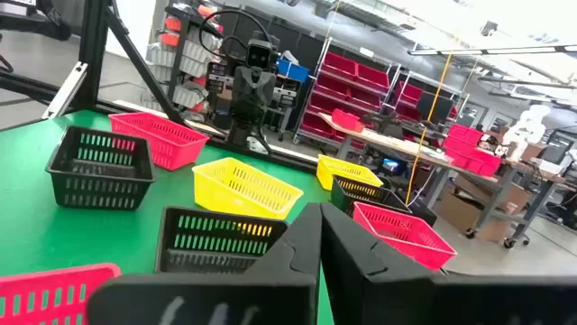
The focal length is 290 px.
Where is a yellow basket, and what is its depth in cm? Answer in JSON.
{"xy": [229, 177], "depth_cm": 51.2}
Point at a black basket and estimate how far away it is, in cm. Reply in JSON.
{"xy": [99, 167], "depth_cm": 43.4}
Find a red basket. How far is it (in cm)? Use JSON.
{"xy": [165, 140], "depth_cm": 48.6}
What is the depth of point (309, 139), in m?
4.43
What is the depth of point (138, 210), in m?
0.38
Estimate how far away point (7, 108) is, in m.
2.31
